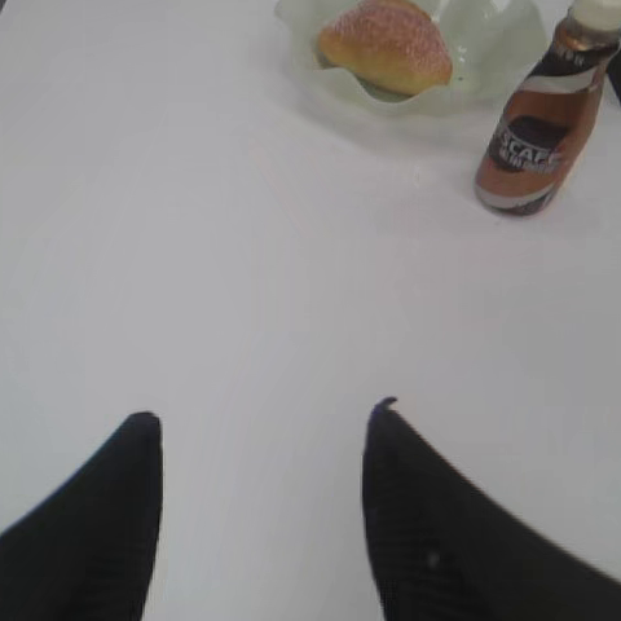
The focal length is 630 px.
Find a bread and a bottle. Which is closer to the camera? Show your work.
Bread: pixel (387, 42), depth ≈ 49.4 cm
Bottle: pixel (549, 119), depth ≈ 39.2 cm
Depths: 39.2 < 49.4
Closer to the camera: bottle
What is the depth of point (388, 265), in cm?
43.5
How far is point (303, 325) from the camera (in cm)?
40.7
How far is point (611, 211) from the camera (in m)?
0.462
